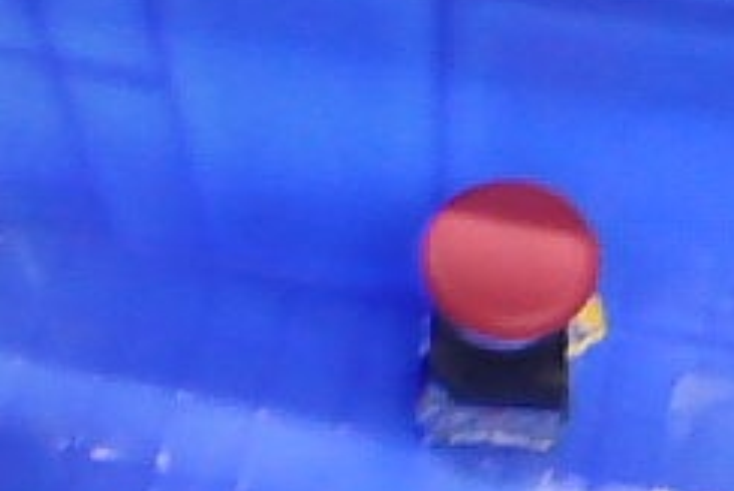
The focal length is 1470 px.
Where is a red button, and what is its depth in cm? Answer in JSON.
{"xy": [512, 254], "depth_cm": 30.7}
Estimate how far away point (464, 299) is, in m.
0.305
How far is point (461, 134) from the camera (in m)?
0.320
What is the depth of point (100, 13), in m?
0.314
